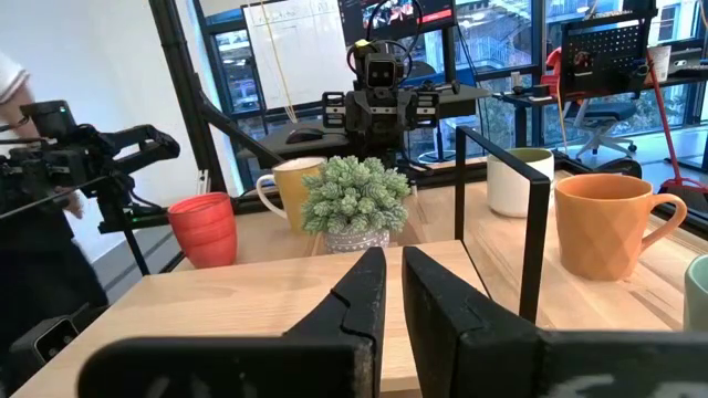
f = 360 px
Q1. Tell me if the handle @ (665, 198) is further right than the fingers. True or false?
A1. True

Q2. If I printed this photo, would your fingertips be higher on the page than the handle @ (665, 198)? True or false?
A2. False.

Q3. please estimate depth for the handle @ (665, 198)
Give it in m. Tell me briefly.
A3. About 0.359 meters.

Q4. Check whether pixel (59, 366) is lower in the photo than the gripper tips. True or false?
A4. True.

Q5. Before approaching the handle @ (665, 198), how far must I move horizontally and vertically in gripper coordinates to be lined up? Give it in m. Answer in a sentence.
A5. Go 0.296 meters right and 0.070 meters down.

